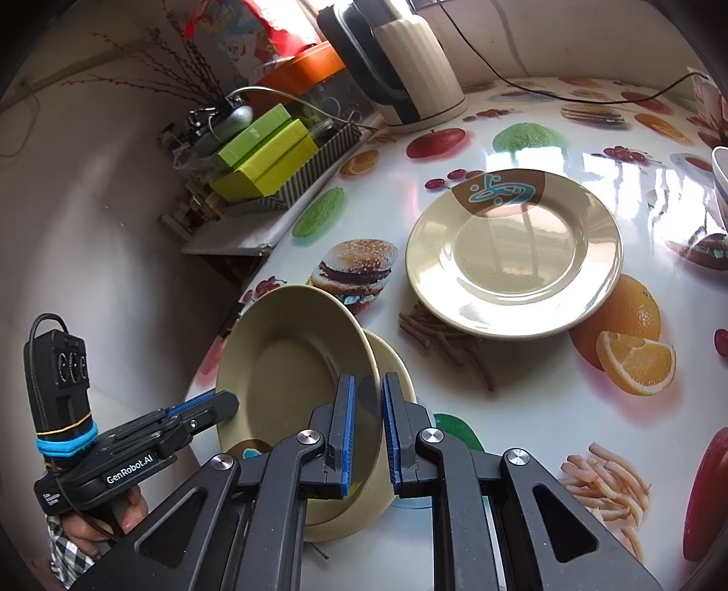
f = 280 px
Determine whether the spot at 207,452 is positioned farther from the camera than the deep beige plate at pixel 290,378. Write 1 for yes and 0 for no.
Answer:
1
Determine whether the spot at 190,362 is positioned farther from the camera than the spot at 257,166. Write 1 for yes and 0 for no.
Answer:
1
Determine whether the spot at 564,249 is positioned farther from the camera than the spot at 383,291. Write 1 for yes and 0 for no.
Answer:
0
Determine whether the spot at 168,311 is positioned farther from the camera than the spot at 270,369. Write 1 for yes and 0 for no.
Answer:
1
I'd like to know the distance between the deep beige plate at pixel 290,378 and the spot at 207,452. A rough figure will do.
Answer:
15 cm.
